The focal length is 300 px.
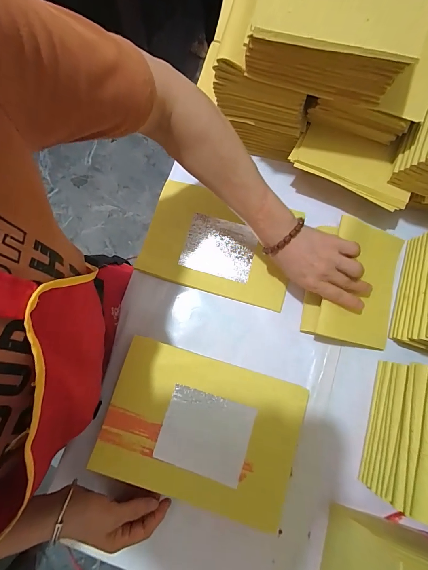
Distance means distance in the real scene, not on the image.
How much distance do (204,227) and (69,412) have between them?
30.9 cm

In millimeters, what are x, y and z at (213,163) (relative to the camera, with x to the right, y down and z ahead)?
(0, -128, 315)

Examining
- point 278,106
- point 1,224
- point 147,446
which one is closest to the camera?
point 1,224

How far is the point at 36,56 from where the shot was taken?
0.562ft

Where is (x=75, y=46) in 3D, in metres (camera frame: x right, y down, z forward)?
(-0.090, -0.154, 0.194)

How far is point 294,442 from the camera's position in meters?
0.35

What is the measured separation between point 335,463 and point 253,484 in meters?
0.14

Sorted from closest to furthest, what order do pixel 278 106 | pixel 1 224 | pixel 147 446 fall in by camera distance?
1. pixel 1 224
2. pixel 147 446
3. pixel 278 106

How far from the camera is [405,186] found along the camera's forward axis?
1.318ft

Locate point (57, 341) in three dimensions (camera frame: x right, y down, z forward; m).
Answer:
(-0.113, 0.041, 0.216)

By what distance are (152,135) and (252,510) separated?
16.22 inches

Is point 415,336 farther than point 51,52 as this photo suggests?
Yes

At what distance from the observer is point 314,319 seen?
0.43m

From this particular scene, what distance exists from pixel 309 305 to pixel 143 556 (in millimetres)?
397

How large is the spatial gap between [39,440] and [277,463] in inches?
10.27

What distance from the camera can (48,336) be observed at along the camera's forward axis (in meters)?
0.20

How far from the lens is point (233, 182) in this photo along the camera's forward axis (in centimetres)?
32.8

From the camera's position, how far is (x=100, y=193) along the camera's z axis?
147.0cm

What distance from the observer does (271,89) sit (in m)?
0.37

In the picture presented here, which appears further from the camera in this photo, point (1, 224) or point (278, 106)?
point (278, 106)

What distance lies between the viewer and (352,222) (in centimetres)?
40.8

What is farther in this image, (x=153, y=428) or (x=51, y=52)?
(x=153, y=428)

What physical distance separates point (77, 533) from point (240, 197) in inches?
15.84
